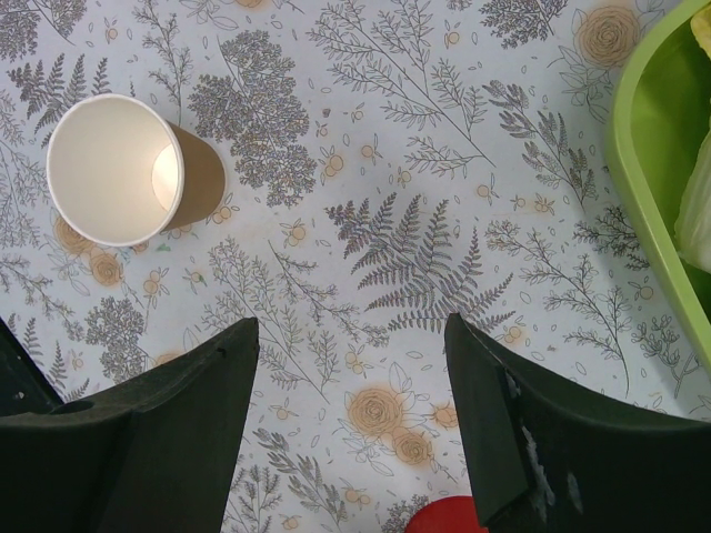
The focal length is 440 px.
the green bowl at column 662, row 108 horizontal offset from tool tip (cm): right: 20
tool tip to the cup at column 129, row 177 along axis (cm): 17
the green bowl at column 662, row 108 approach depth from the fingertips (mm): 184
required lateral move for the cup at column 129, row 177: left
